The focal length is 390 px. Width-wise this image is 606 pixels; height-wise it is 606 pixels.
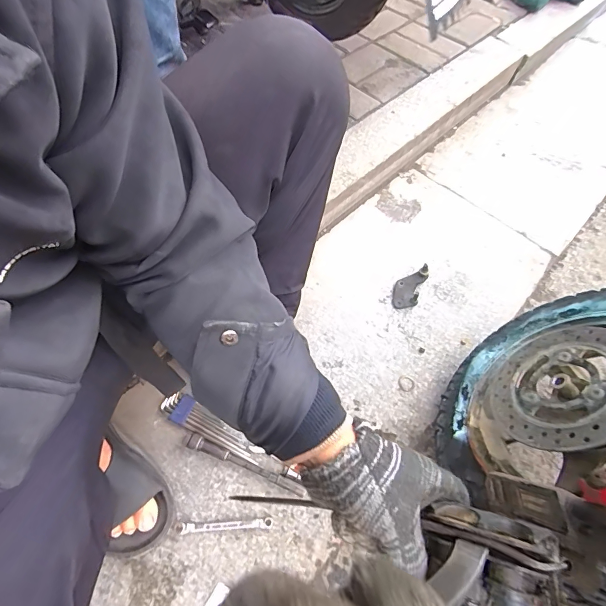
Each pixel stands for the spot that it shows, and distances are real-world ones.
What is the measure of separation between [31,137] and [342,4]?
932mm

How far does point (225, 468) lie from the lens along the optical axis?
620 millimetres

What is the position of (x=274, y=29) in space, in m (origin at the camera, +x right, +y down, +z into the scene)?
(-0.022, -0.208, 0.275)

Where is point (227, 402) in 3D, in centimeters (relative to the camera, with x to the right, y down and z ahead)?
(-6.0, 7.6, 30.9)

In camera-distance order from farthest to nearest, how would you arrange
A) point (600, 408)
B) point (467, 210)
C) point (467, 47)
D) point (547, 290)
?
point (467, 47) > point (467, 210) > point (547, 290) > point (600, 408)

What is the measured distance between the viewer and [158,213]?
238mm

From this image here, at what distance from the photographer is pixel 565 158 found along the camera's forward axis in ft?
3.304

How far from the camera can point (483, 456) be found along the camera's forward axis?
0.524 meters

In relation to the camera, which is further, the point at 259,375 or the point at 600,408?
the point at 600,408

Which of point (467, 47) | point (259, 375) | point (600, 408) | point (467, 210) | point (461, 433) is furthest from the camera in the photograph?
point (467, 47)

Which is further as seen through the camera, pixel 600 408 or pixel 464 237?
pixel 464 237

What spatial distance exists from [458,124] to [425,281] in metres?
0.567

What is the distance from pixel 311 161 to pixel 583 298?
1.605 feet

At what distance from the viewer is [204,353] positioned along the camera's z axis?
0.294m

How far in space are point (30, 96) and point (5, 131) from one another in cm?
1.6

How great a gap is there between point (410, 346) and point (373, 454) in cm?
45.8

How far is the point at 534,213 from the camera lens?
0.903 meters

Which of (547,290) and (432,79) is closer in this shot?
(547,290)

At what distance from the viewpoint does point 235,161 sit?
0.990 ft

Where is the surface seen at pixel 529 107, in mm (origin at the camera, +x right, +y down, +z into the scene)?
(674, -585, 1125)

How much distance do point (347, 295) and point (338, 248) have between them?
0.416 feet

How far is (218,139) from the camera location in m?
0.295

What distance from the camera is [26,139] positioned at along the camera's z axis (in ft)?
0.466
